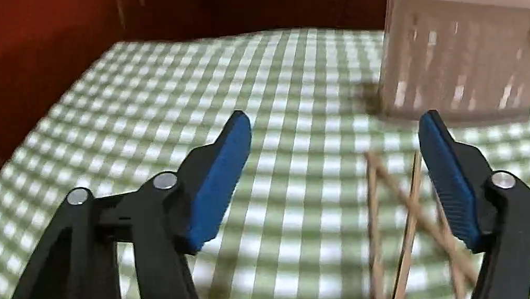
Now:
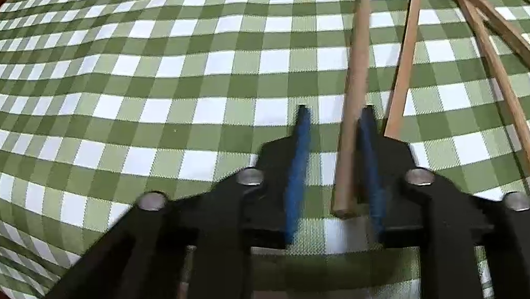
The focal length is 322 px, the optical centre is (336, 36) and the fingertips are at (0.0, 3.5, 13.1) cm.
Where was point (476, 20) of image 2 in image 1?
[458, 282]
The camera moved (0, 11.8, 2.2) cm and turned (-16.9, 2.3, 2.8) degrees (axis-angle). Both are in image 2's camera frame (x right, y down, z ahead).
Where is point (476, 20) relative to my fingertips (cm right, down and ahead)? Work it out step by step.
Same point in image 1: (458, 282)
Lens distortion: too large to triangulate
Estimated depth ≈ 18.0 cm
Right of the camera ≈ 8.3 cm
Down from the camera ≈ -1.0 cm
Offset = (right, down, depth) - fingertips = (8.3, -1.0, 18.0) - (0.0, 3.5, 13.1) = (8.3, -4.5, 4.9) cm
Would the fingertips close on that exact spot? no
